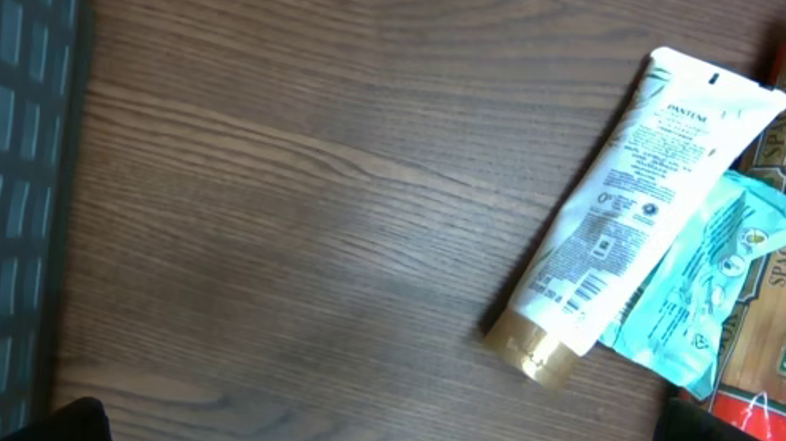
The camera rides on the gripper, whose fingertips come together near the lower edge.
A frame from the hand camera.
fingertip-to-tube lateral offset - 14 cm to the right
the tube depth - 28 cm
